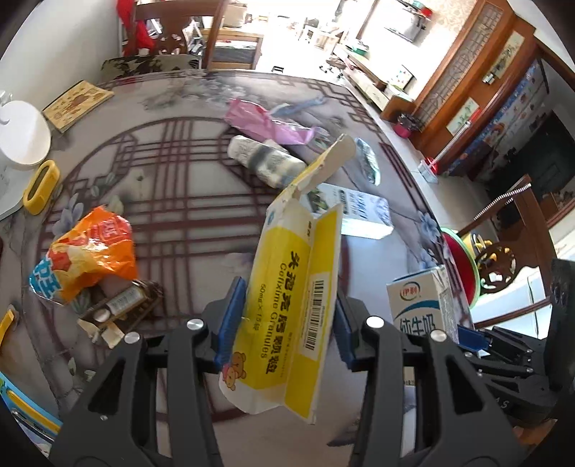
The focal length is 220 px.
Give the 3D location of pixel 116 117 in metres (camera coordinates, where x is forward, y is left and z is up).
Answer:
(0.287, 0.319, 0.204)

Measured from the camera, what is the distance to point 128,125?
0.283 meters

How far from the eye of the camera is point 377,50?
7.875ft

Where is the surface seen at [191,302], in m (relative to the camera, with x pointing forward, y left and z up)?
(0.195, 0.094, -0.076)

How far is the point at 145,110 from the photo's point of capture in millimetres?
311

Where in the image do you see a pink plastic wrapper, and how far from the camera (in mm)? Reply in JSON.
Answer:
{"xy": [266, 124], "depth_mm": 308}

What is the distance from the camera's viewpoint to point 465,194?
207.2 cm

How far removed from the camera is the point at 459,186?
2090mm

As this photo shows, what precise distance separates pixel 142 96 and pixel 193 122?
0.171 meters

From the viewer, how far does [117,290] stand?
175 millimetres

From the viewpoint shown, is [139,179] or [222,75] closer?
[139,179]

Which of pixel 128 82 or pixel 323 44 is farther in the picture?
pixel 323 44

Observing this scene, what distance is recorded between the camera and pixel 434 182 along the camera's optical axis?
1.857 meters

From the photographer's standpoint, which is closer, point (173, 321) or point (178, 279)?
point (173, 321)

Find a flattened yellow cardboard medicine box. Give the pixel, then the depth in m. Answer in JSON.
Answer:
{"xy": [287, 305], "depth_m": 0.104}

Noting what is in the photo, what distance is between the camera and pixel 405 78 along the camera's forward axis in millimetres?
2068

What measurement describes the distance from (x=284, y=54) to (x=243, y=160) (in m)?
3.469

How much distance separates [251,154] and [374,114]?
8.457ft

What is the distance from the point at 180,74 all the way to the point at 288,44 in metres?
3.933

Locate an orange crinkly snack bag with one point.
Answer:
(86, 252)
